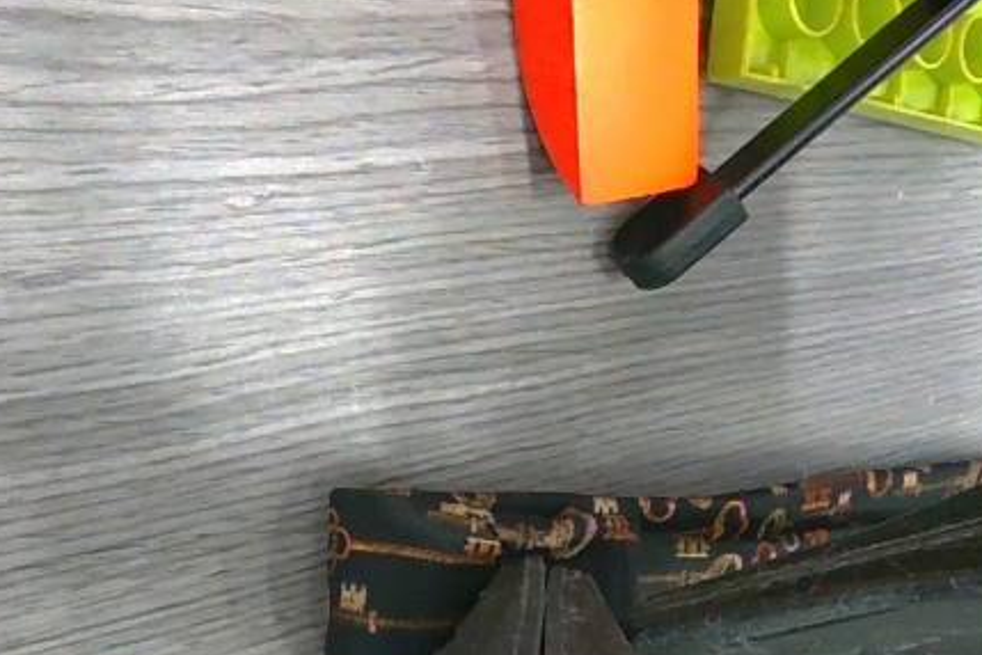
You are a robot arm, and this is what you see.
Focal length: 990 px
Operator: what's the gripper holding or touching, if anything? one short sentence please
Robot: the gripper's tips seem to be pinching or touching the dark cloth with the key pattern.
Operator: What lateral correction lines the TCP up with the orange block @ (610, 49)?
Robot: 0.4 inches right
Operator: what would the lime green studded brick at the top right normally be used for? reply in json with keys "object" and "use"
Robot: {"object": "lime green toy brick", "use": "building things by snapping it together with other bricks"}
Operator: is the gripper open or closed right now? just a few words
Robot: closed, or nearly so
Operator: Left or right of the claw is the spot @ (822, 117)?
Robot: Right
